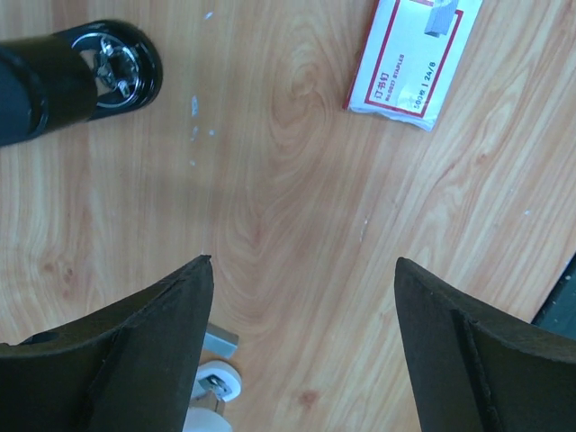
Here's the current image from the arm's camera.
- fingertips to the red-and-white box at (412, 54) along approach axis (m): 0.069
- the red-and-white box side-to-side offset from the fingertips (m; use signs: + is right): +0.044
